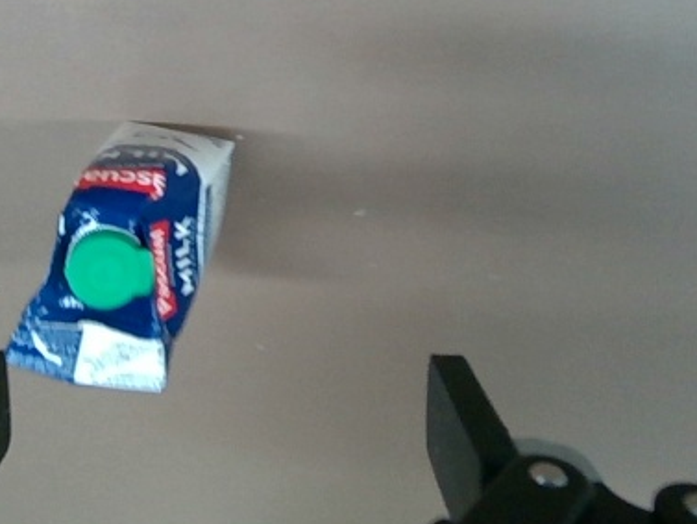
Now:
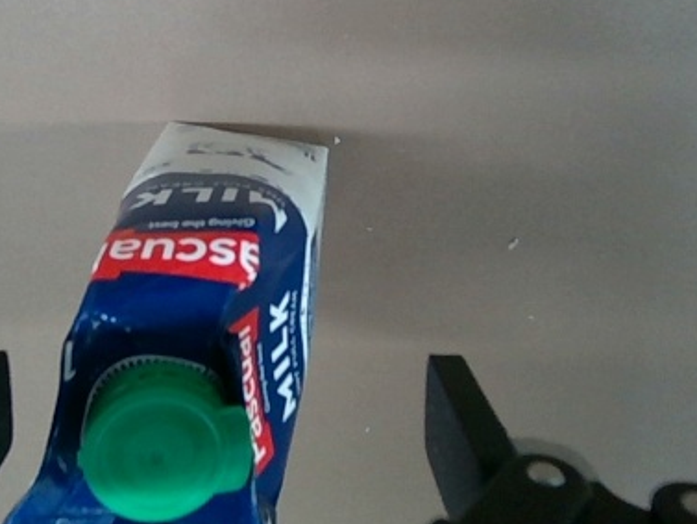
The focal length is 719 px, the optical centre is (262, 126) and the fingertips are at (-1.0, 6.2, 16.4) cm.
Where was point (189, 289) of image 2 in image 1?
[125, 196]
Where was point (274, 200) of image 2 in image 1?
[180, 159]
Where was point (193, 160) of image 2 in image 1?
[136, 139]
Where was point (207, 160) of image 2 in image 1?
[145, 139]
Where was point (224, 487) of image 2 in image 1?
[138, 291]
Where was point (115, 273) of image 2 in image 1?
[87, 185]
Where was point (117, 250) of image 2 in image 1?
[87, 175]
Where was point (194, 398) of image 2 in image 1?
[125, 245]
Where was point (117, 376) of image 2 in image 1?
[87, 234]
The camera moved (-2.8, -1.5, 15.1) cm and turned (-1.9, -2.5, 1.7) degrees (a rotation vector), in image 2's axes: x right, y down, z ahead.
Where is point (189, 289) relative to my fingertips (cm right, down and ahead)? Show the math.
Same point in image 1: (125, 196)
Lens distortion: small
With the camera's turn undone = (125, 196) rotated by (1.9, 2.5, -1.7) degrees = (159, 175)
Disparity in y = 175 − 289 = -114 px
Pixels from centre = 175 − 126 = 49 px
Depth = (focal length × move down − pixels from centre × move ahead) ÷ disparity = (719 × (-1.5) − 49 × 15.1) ÷ (-114) = (-1078.5 − 739.9) ÷ (-114) = -1818.4 ÷ (-114) = 16.0 cm
Right of the camera = (x − centre x) × depth ÷ focal length = (189 − 262) × 16.0 ÷ 719 = -1.6 cm
Down from the camera = (y − centre y) × depth ÷ focal length = (289 − 126) × 16.0 ÷ 719 = 3.6 cm
From the fingertips = (right, down, depth) − fingertips = (-1.6, 3.6, 16.0) − (-1.0, 6.2, 16.4) = (-0.6, -2.6, -0.4) cm
Would the fingertips close on that exact spot? no
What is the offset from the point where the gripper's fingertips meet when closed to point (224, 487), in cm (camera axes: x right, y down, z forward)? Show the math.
Same point in image 1: (138, 291)
Lens distortion: small
With the camera's turn undone = (138, 291) rotated by (1.9, 2.5, -1.7) degrees = (175, 268)
Disparity in y = 268 − 487 = -219 px
Pixels from centre = 268 − 126 = 142 px
Depth = (focal length × move down − pixels from centre × move ahead) ÷ disparity = (719 × (-1.5) − 142 × 15.1) ÷ (-219) = (-1078.5 − 2144.2) ÷ (-219) = -3222.7 ÷ (-219) = 14.7 cm
Right of the camera = (x − centre x) × depth ÷ focal length = (224 − 262) × 14.7 ÷ 719 = -0.8 cm
Down from the camera = (y − centre y) × depth ÷ focal length = (487 − 126) × 14.7 ÷ 719 = 7.4 cm
From the fingertips = (right, down, depth) − fingertips = (-0.8, 7.4, 14.7) − (-1.0, 6.2, 16.4) = (0.2, 1.2, -1.7) cm
Would the fingertips close on that exact spot? maybe
